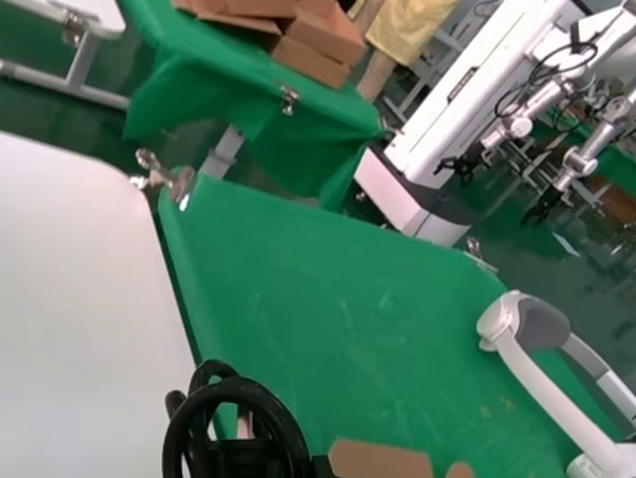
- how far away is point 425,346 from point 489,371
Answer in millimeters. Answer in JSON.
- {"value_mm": 99}
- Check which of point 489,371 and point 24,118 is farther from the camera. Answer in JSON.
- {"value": "point 24,118"}
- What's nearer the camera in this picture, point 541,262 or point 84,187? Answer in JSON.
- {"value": "point 84,187"}
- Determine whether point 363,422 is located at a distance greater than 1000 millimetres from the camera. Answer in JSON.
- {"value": false}
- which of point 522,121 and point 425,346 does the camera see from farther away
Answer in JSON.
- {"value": "point 522,121"}
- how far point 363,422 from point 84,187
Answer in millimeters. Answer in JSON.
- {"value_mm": 329}
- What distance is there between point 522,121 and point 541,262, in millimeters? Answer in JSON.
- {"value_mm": 1781}
